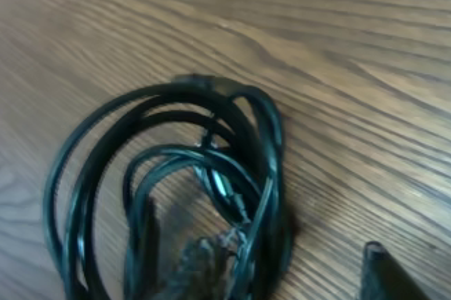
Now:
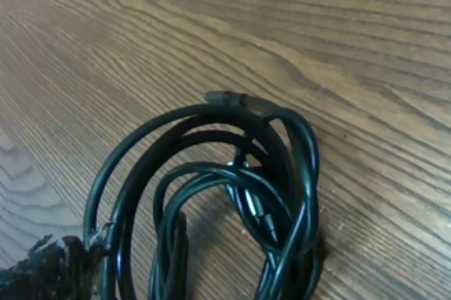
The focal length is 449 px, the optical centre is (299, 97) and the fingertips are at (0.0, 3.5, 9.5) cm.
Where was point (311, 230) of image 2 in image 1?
[278, 206]
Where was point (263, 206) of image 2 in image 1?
[232, 185]
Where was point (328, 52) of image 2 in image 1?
[294, 30]
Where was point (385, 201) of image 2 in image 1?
[354, 175]
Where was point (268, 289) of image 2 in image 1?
[240, 268]
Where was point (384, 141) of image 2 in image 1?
[350, 114]
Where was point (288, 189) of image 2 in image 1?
[257, 167]
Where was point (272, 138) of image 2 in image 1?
[237, 117]
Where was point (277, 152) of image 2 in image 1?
[244, 130]
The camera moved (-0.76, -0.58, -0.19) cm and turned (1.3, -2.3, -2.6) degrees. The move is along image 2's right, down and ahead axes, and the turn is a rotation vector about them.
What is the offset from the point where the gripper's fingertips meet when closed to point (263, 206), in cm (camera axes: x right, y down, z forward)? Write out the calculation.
Same point in image 1: (232, 185)
Lens distortion: small
Corrected for the turn = (232, 185) rotated by (-1.3, 2.3, 2.6) degrees = (246, 192)
Shift in x = 246 - 263 = -17 px
Pixels from centre = 246 - 299 = -53 px
Depth = (focal length * move right - pixels from centre * move ahead) / shift = (449 * (-0.76) - (-53) * (-0.19)) / (-17) = (-341.24 - 10.07) / (-17) = -351.31 / (-17) = 20.7 cm
Right of the camera = (x - centre x) * depth / focal length = (263 - 299) * 20.7 / 449 = -1.7 cm
Down from the camera = (y - centre y) * depth / focal length = (206 - 97) * 20.7 / 449 = 5.0 cm
From the fingertips = (right, down, depth) - fingertips = (-1.7, 5.0, 20.7) - (0.0, 3.5, 9.5) = (-1.7, 1.5, 11.2) cm
Between the fingers? no
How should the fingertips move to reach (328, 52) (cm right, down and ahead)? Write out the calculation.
Same point in image 1: (294, 30)
Lens distortion: small, but the shift is too small to rely on once the turn is undone
Depth by eye: about 23.7 cm
Right of the camera = (x - centre x) * depth / focal length = (328 - 299) * 23.7 / 449 = 1.5 cm
Down from the camera = (y - centre y) * depth / focal length = (52 - 97) * 23.7 / 449 = -2.4 cm
From the fingertips = (right, down, depth) - fingertips = (1.5, -2.4, 23.7) - (0.0, 3.5, 9.5) = (1.5, -5.9, 14.2) cm
Between the fingers? no
